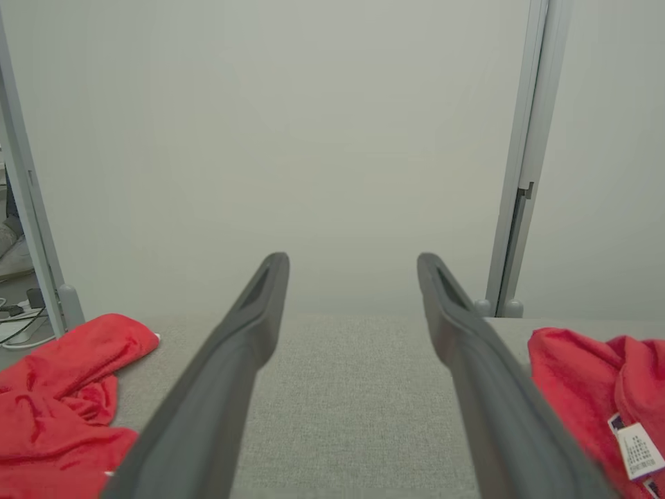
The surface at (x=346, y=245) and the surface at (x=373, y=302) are six inches apart.
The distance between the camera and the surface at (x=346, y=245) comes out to twenty-eight inches.
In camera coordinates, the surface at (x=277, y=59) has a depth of twenty-four inches.
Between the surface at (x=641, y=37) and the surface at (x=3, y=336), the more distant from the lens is the surface at (x=3, y=336).
